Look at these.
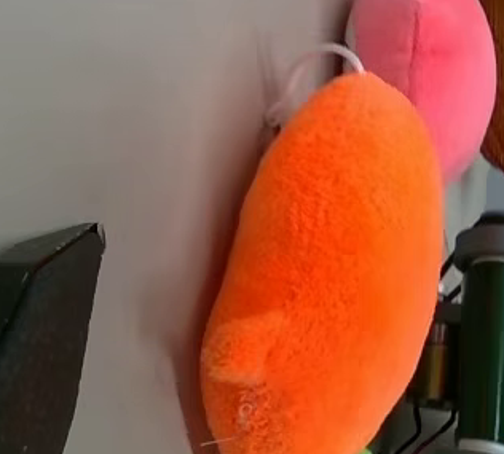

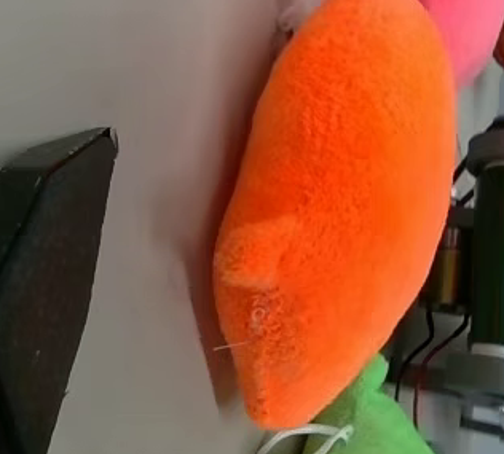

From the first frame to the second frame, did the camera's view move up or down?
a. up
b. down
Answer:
b.
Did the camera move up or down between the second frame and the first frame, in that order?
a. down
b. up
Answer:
b.
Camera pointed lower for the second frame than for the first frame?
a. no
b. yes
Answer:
b.
